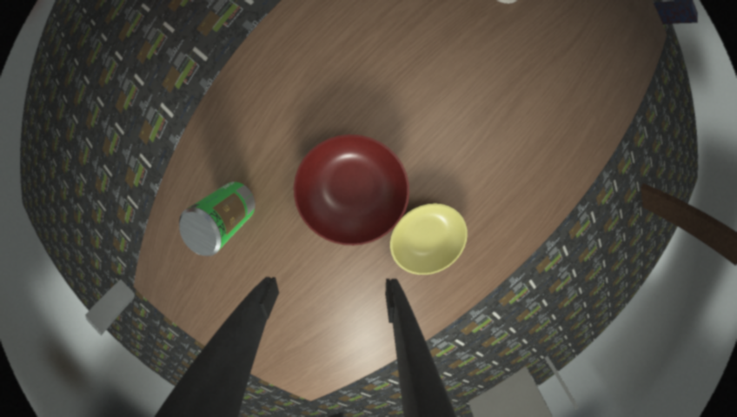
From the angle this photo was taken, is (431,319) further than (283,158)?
Yes

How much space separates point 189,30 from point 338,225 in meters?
1.52

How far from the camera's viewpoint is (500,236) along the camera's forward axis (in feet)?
1.31

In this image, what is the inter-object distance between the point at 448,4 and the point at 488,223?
0.36 m

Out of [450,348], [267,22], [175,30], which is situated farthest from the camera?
[450,348]

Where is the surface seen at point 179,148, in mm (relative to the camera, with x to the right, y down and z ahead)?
(-319, -100, 315)

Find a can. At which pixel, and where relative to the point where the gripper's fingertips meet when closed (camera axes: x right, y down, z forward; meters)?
[216,218], offset (-0.153, -0.037, 0.102)

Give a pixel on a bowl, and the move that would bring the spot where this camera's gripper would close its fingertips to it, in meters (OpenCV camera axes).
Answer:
(351, 189), offset (-0.001, -0.075, 0.209)

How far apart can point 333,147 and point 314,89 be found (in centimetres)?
8.9

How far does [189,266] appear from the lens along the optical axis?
0.40 meters

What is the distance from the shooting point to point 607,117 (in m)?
0.32

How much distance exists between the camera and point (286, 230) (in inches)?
14.79

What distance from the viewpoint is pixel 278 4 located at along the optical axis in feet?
0.82

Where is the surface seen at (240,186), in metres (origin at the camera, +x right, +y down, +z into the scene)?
(-0.192, -0.033, 0.330)

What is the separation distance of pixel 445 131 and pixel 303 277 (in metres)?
0.34

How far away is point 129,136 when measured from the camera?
102.7 cm

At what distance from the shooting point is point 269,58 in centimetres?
28.0

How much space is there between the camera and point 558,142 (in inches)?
13.32

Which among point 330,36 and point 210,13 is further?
point 210,13
